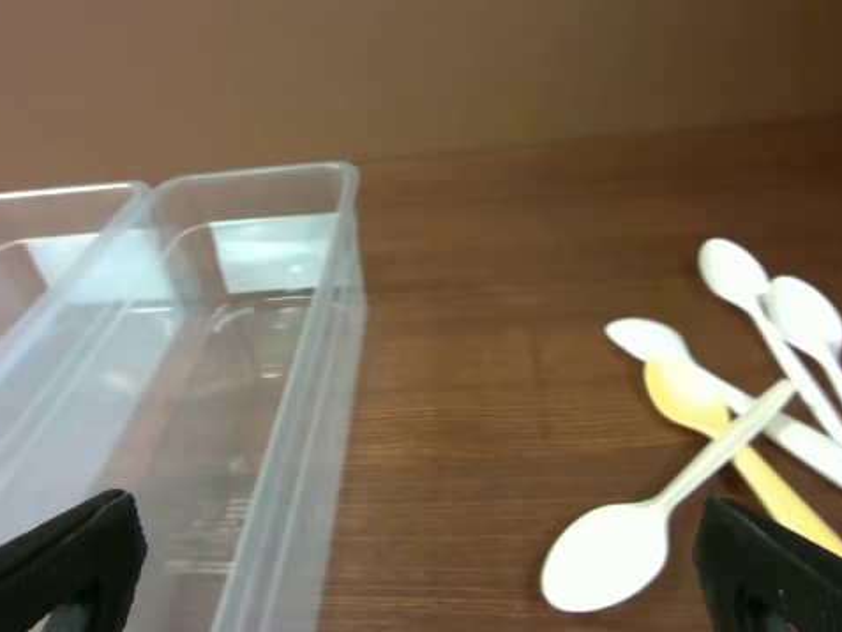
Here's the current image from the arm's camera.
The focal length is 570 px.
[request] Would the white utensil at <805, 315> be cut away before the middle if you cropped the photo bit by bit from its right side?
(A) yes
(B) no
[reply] A
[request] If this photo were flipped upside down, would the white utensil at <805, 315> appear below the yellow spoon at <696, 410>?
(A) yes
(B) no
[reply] A
